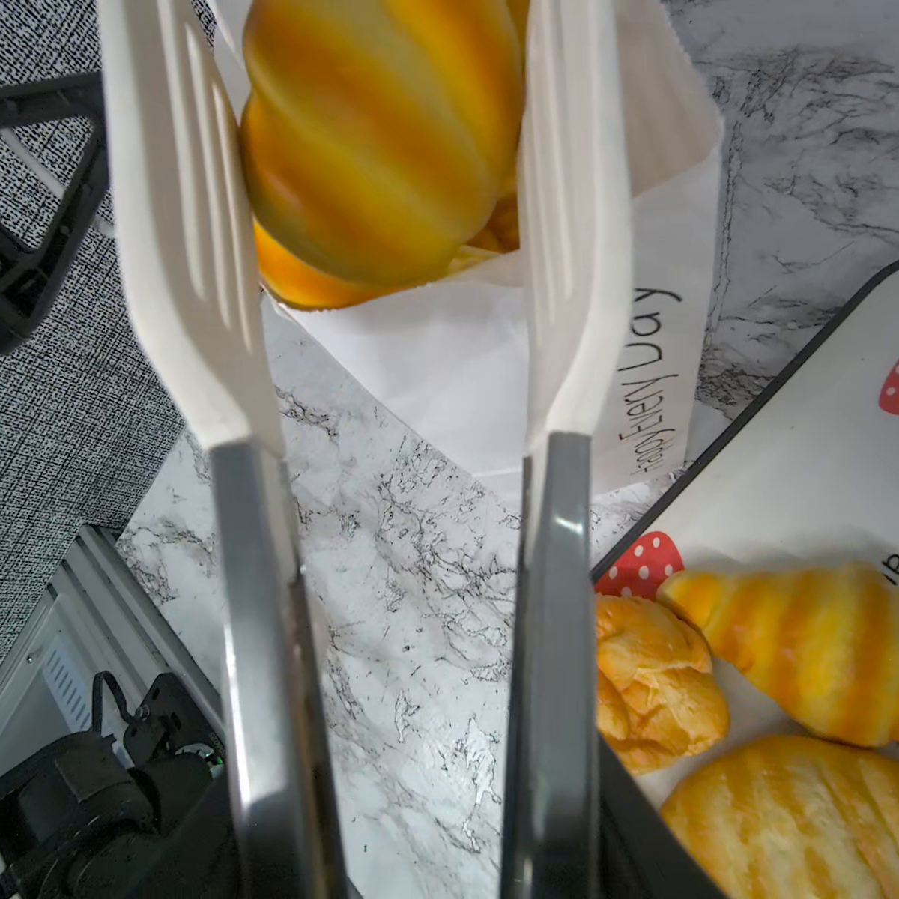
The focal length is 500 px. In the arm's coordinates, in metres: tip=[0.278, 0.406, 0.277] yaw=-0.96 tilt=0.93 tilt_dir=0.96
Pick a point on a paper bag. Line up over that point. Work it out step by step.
Paper bag: pixel (464, 367)
Spot straight below the gripper: (603, 682)
Offset right in the image: about -0.010 m
Offset up in the image: about 0.092 m
Image right, in the arm's axes = (cos(yaw), sin(yaw)) = (cos(-0.96), sin(-0.96)) = (0.574, -0.819)
Image up, in the arm's axes = (-sin(yaw), cos(yaw)) = (0.819, 0.574)
Move = offset right * image right + offset up * image up = -0.010 * (0.574, -0.819) + 0.092 * (0.819, 0.574) = (0.070, 0.061) m
Target = tip + move = (0.278, 0.406) + (0.070, 0.061) = (0.348, 0.467) m
Distance to move = sqrt(0.070^2 + 0.061^2) = 0.093 m
Lined up before moving (within 0.02 m)? 0.093 >= 0.02, so no
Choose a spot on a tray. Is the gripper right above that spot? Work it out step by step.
Tray: pixel (897, 483)
Spot straight below the gripper: (603, 682)
Offset right in the image: about 0.163 m
Offset up in the image: about 0.097 m
Image right, in the arm's axes = (cos(yaw), sin(yaw)) = (cos(-0.96), sin(-0.96)) = (0.574, -0.819)
Image up, in the arm's axes = (-sin(yaw), cos(yaw)) = (0.819, 0.574)
Move = offset right * image right + offset up * image up = 0.163 * (0.574, -0.819) + 0.097 * (0.819, 0.574) = (0.173, -0.078) m
Target = tip + move = (0.278, 0.406) + (0.173, -0.078) = (0.451, 0.328) m
Distance to move = sqrt(0.173^2 + (-0.078)^2) = 0.190 m
Lined up (within 0.02 m)? 0.190 >= 0.02, so no
